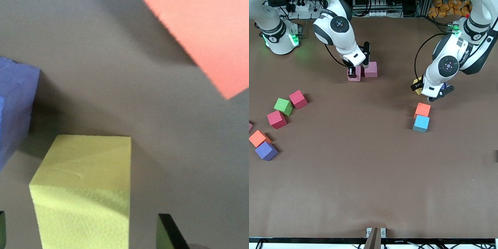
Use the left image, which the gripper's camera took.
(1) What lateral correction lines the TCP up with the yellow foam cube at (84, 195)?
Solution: 3 mm right
